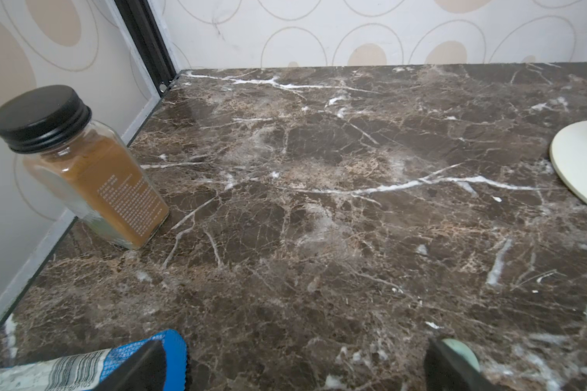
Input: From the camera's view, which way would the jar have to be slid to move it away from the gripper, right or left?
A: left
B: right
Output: A
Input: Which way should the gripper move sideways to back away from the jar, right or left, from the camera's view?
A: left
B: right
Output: B
